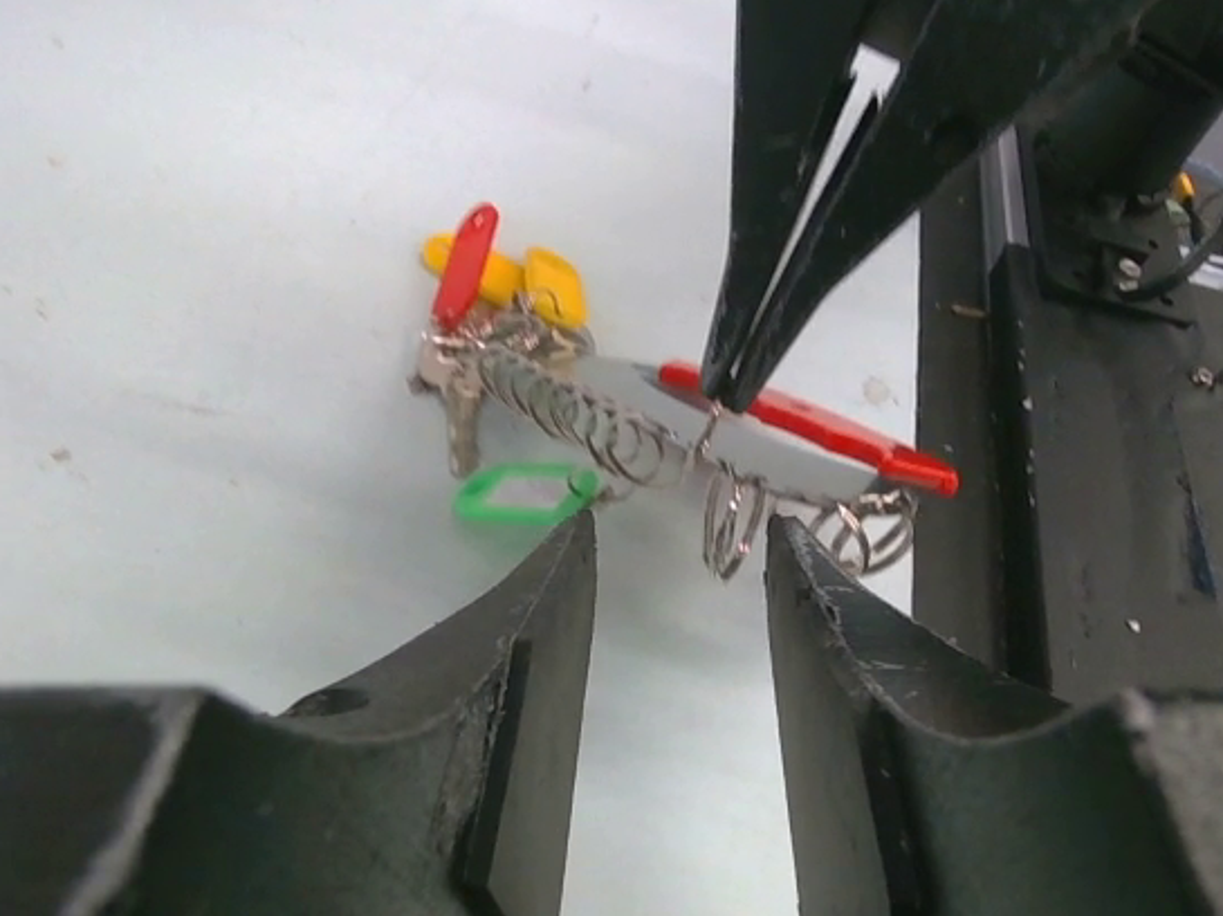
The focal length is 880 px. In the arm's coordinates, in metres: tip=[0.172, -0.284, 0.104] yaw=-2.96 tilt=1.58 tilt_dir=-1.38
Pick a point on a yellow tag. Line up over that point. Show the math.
Yellow tag: pixel (553, 281)
Going straight down, the gripper lands at: (608, 740)
Offset right in the image ≈ -0.030 m
Offset up in the image ≈ 0.153 m
Image right, in the arm's axes = (cos(yaw), sin(yaw)) = (cos(-2.96), sin(-2.96)) = (-0.984, -0.181)
Image up, in the arm's axes = (-sin(yaw), cos(yaw)) = (0.181, -0.984)
Move = offset right × image right + offset up × image up = -0.030 × (-0.984, -0.181) + 0.153 × (0.181, -0.984) = (0.057, -0.145) m
Goal = tip + move = (0.172, -0.284) + (0.057, -0.145) = (0.229, -0.429) m
Length of the move = √(0.057² + (-0.145)²) = 0.156 m
Lined up before moving (within 0.02 m)? 0.156 ≥ 0.02, so no
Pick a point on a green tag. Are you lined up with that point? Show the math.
Green tag: pixel (537, 495)
Going straight down, the gripper lands at: (608, 740)
Offset right in the image ≈ -0.026 m
Offset up in the image ≈ 0.070 m
Image right, in the arm's axes = (cos(yaw), sin(yaw)) = (cos(-2.96), sin(-2.96)) = (-0.984, -0.181)
Image up, in the arm's axes = (-sin(yaw), cos(yaw)) = (0.181, -0.984)
Move = offset right × image right + offset up × image up = -0.026 × (-0.984, -0.181) + 0.070 × (0.181, -0.984) = (0.038, -0.064) m
Goal = tip + move = (0.172, -0.284) + (0.038, -0.064) = (0.210, -0.348) m
Length of the move = √(0.038² + (-0.064)²) = 0.074 m
Lined up (within 0.02 m)? 0.074 ≥ 0.02, so no
